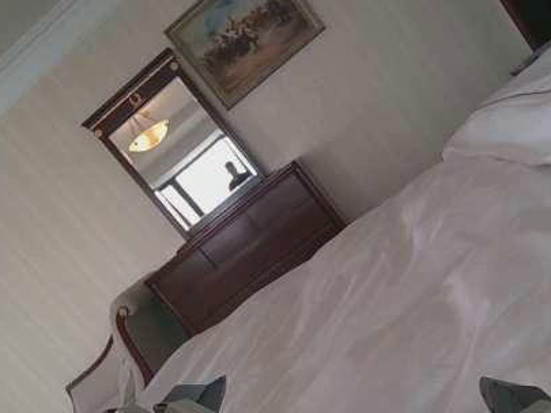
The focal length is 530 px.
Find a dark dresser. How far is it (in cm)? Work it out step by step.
Location: (282, 220)
Opposite edges: (167, 306), (318, 193)
Apparent size = sqrt((318 - 167)^2 + (306 - 193)^2) = 189 px
True size ≈ 113.6 cm
Distance from the camera = focal length * true size / apparent size = 530 * 113.6 / 189 = 318.6 cm
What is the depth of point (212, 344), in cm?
137.8
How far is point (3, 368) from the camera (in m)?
3.797
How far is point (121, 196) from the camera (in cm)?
352.6
